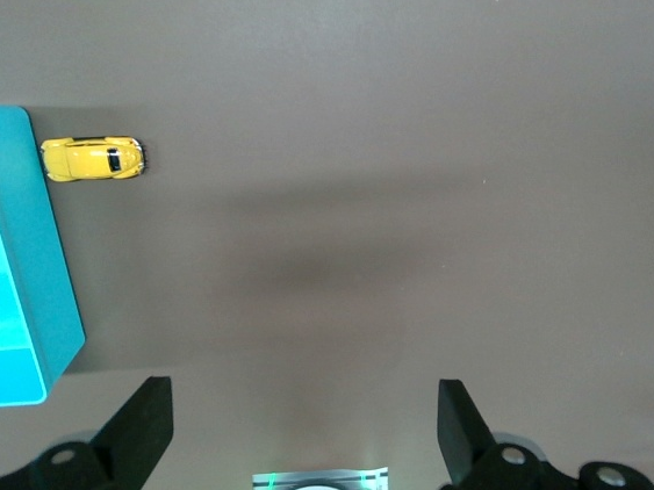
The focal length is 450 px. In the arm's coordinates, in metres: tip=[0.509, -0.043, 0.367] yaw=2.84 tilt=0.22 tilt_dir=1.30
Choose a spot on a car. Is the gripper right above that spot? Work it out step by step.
Car: pixel (94, 159)
Where the gripper would land: (324, 170)
Error right in the image ≈ -0.251 m
Error up in the image ≈ 0.022 m
Image right, in the arm's axes = (cos(yaw), sin(yaw)) = (cos(2.84), sin(2.84)) = (-0.955, 0.297)
Image up, in the arm's axes = (-sin(yaw), cos(yaw)) = (-0.297, -0.955)
Move = error right * image right + error up * image up = -0.251 * (-0.955, 0.297) + 0.022 * (-0.297, -0.955) = (0.233, -0.096) m
Target = tip + move = (0.509, -0.043) + (0.233, -0.096) = (0.742, -0.139) m
Distance to move = sqrt(0.233^2 + (-0.096)^2) = 0.252 m
Lined up (within 0.02 m)? 0.252 >= 0.02, so no
